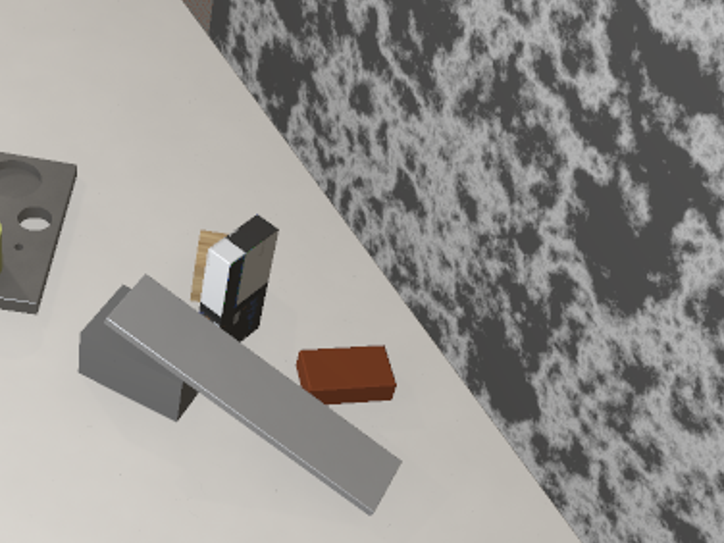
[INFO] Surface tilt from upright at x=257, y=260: 0 deg
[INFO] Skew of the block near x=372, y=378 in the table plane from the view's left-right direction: 13 deg
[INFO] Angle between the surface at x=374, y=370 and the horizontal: 0 deg
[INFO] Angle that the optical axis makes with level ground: 45 deg
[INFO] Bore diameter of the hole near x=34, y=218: 28mm
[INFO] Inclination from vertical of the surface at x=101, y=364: 0 deg
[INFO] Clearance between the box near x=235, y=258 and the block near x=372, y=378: 47mm
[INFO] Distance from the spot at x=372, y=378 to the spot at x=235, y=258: 156mm
